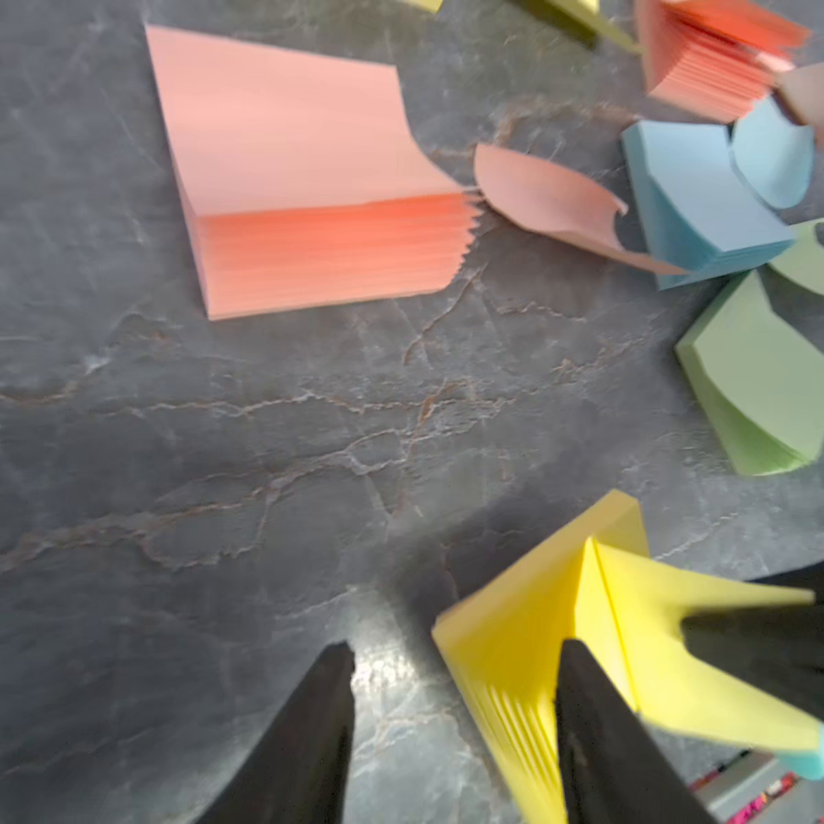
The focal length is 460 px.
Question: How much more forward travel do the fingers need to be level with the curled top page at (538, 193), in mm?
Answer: About 146 millimetres along the axis.

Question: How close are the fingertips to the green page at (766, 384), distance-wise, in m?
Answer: Distance is 0.22 metres.

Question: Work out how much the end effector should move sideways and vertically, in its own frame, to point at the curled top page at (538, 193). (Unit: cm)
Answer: Move 4 centimetres right and 8 centimetres up.

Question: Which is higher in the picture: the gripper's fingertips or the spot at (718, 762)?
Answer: In the picture, the gripper's fingertips appear higher than the spot at (718, 762).

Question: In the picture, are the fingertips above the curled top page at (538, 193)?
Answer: No.

